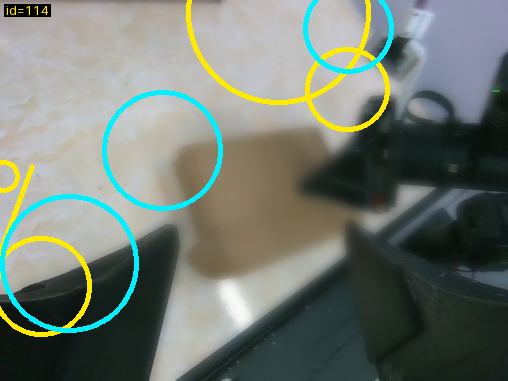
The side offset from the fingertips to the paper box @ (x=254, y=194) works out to 0.006 m to the left.
